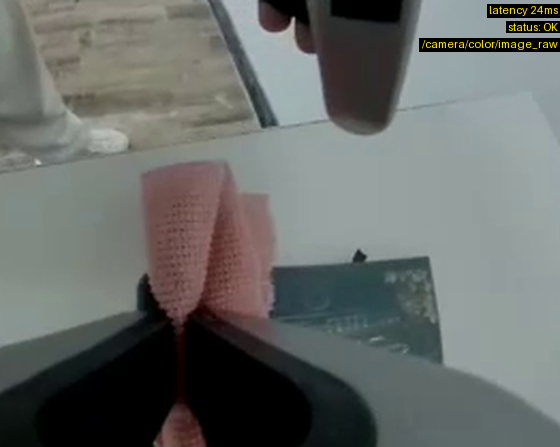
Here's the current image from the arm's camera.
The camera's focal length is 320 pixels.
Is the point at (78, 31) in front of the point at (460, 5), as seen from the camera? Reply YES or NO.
NO
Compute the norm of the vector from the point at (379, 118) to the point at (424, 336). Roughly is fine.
0.11 m
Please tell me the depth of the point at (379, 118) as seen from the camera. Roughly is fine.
0.12 m
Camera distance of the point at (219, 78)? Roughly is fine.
0.98 m
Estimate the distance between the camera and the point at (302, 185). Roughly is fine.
0.17 m
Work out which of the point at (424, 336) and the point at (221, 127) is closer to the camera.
the point at (424, 336)
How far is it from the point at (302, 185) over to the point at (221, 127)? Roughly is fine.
0.84 m
